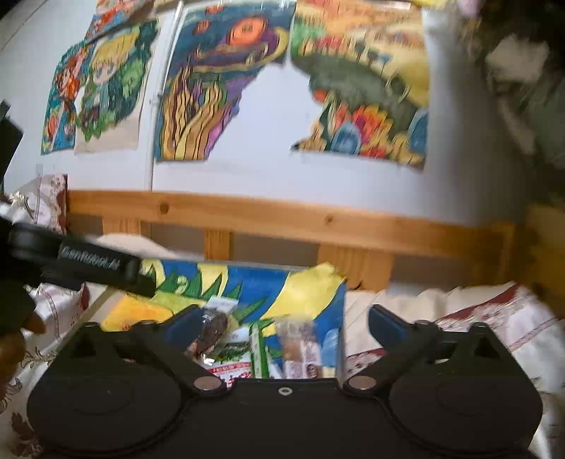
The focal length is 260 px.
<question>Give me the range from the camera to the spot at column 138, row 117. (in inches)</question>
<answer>about 18.6 in</answer>
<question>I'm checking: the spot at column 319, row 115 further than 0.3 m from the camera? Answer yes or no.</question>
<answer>yes</answer>
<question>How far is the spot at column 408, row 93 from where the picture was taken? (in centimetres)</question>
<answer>about 38.0 cm</answer>
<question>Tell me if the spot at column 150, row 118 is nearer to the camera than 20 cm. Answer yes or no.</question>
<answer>no</answer>
